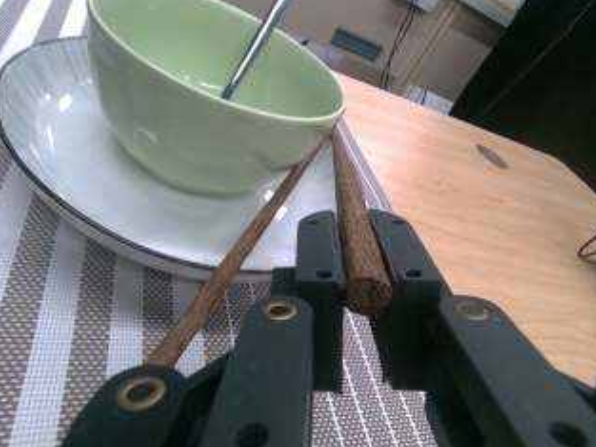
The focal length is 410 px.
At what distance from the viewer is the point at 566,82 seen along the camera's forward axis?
1427 millimetres

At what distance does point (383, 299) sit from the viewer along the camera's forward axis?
0.258ft

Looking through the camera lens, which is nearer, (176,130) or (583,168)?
(176,130)

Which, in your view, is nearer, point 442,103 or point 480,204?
point 480,204

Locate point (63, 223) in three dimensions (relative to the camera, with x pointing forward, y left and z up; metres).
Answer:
(0.174, 0.097, 0.000)

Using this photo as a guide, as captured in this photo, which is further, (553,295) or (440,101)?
(440,101)

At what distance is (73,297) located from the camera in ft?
0.500

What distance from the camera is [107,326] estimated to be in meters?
0.150

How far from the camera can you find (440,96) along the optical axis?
1823 mm

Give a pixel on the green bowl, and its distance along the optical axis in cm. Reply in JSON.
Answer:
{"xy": [212, 99], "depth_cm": 14.7}

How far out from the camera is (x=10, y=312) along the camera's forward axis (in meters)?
0.139

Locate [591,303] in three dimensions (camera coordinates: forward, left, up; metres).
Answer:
(0.344, -0.251, -0.069)

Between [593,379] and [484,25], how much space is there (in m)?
1.712

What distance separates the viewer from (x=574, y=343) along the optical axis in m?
0.286

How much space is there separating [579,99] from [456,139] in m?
1.306

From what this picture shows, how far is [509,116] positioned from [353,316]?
5.170ft

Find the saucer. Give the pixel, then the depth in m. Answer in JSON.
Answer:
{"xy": [48, 155], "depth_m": 0.181}

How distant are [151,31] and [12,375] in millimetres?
168

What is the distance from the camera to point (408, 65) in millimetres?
1681
